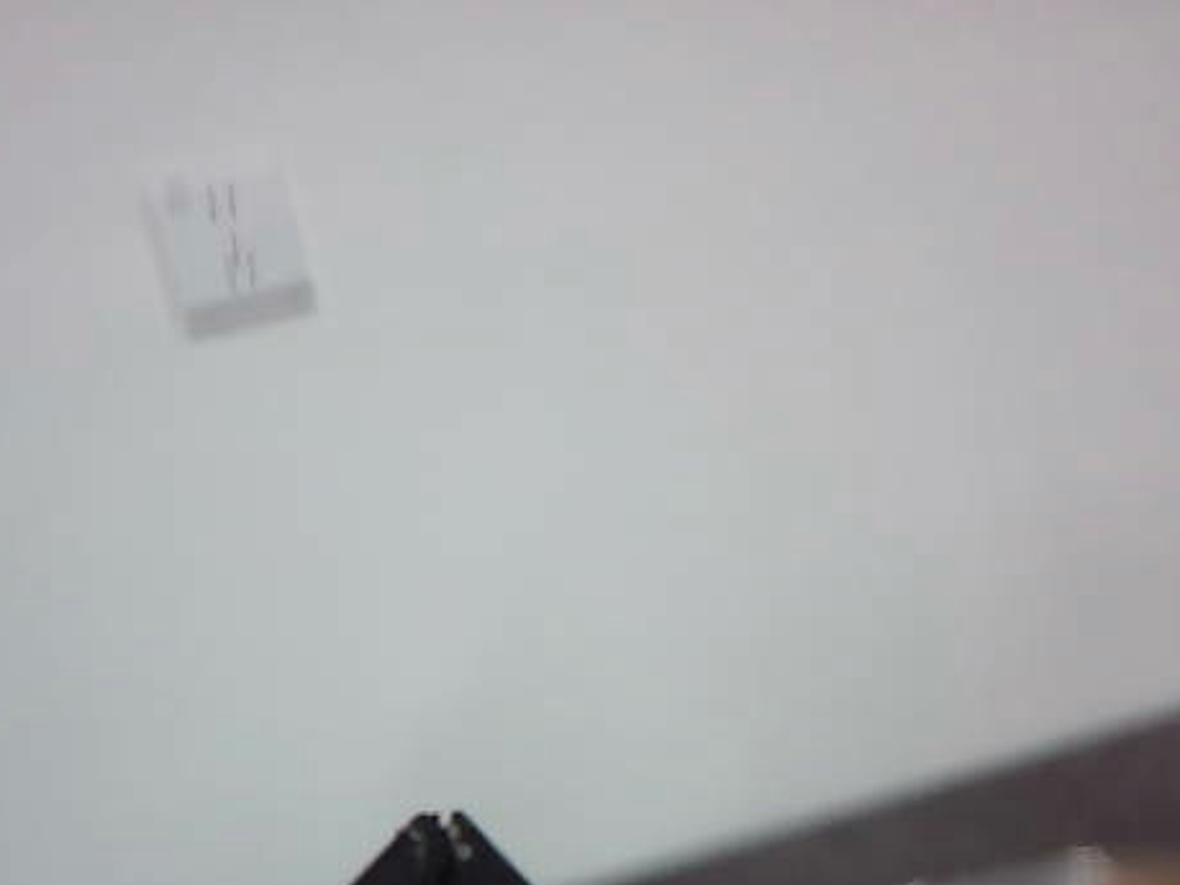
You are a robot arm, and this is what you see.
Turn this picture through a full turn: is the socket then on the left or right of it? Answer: left
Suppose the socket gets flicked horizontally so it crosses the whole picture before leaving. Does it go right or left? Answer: right
